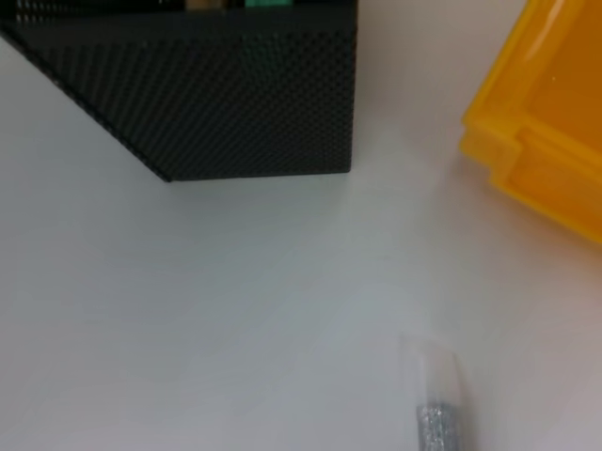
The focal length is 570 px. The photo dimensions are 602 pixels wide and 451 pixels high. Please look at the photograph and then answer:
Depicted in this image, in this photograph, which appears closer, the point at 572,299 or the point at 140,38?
the point at 140,38

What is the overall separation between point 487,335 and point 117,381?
0.424ft

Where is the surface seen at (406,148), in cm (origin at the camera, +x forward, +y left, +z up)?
(21.2, -3.7, 2.9)

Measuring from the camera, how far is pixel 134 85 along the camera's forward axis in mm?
134

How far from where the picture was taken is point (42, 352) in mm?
204

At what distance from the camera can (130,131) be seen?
0.537ft

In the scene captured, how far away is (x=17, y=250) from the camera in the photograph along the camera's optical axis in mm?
213

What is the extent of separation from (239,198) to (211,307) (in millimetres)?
41

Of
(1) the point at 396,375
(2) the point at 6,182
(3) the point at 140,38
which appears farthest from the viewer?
(2) the point at 6,182

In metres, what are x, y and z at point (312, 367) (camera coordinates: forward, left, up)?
(0.197, -0.002, -0.049)

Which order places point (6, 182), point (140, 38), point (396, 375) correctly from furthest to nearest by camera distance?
point (6, 182)
point (396, 375)
point (140, 38)

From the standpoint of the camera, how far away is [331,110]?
0.506ft

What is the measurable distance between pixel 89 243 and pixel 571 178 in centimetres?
16.3

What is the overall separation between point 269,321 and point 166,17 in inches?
4.71

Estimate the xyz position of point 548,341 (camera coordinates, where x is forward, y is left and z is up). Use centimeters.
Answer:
(19.5, -8.2, -3.9)

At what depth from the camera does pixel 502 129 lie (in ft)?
0.478

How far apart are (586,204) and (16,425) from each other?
7.80 inches

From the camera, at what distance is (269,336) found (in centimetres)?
20.1

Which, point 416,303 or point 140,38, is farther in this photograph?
point 416,303

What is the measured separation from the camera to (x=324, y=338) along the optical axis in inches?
7.85

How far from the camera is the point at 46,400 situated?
0.200m

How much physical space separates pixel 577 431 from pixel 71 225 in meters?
0.190
